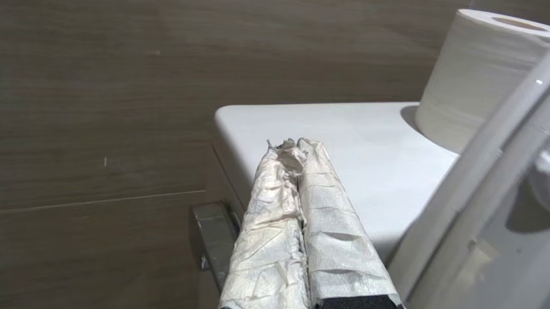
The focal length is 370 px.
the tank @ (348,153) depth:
310 millimetres.
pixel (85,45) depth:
384 millimetres.
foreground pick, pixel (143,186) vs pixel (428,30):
Pixel (143,186).
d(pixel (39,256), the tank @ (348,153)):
435 millimetres.
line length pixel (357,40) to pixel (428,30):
123 millimetres.
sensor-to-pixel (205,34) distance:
435 millimetres.
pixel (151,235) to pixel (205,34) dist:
296 millimetres.
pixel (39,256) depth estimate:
477 millimetres.
